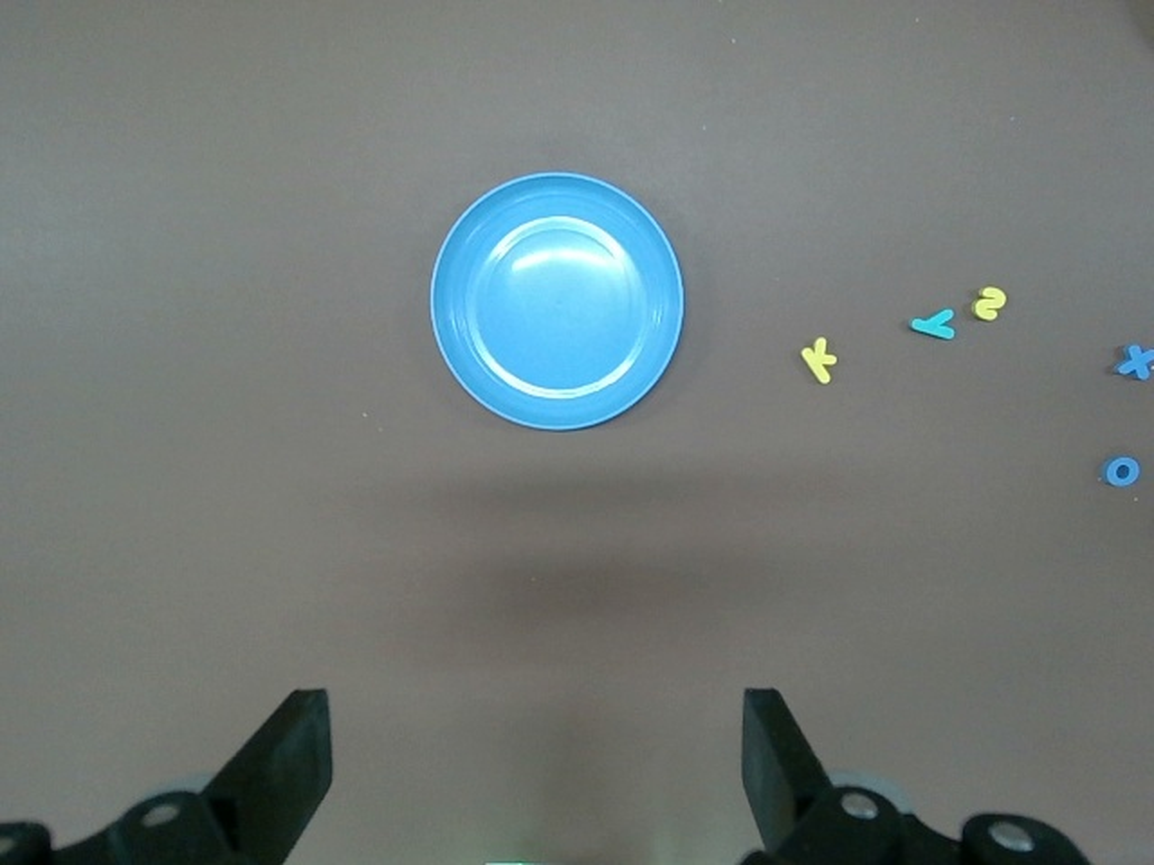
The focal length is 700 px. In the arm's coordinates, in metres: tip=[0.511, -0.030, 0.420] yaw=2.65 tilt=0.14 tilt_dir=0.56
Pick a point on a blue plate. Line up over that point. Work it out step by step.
Blue plate: at (556, 300)
Spot straight below the gripper: (605, 411)
Error right in the image: about -0.038 m
Error up in the image: about 0.088 m
Image right, in the arm's axes = (cos(yaw), sin(yaw)) = (cos(2.65), sin(2.65)) = (-0.882, 0.472)
Image up, in the arm's axes = (-sin(yaw), cos(yaw)) = (-0.472, -0.882)
Move = error right * image right + error up * image up = -0.038 * (-0.882, 0.472) + 0.088 * (-0.472, -0.882) = (-0.008, -0.096) m
Goal = tip + move = (0.511, -0.030) + (-0.008, -0.096) = (0.503, -0.126) m
Length of the move = sqrt((-0.008)^2 + (-0.096)^2) = 0.096 m
Already lined up (within 0.02 m)? 0.096 >= 0.02, so no
